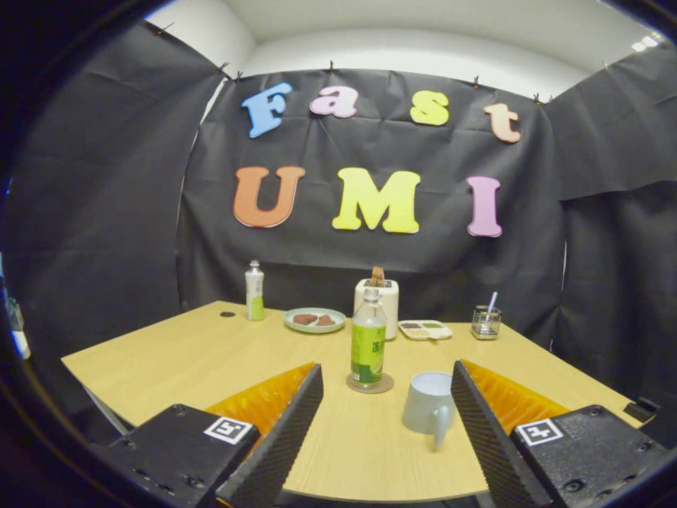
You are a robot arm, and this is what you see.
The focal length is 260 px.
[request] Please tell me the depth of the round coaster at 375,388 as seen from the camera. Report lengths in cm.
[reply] 42.6 centimetres
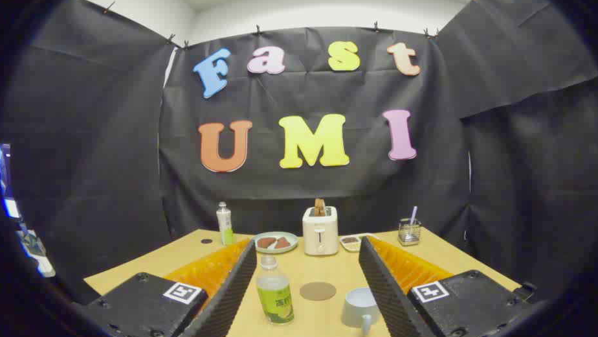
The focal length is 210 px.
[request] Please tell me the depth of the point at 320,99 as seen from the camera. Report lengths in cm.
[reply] 102.6 centimetres
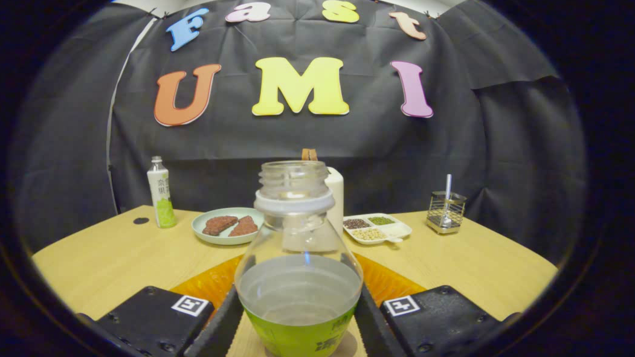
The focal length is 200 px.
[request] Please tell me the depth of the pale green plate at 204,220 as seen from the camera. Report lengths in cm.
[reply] 44.3 centimetres
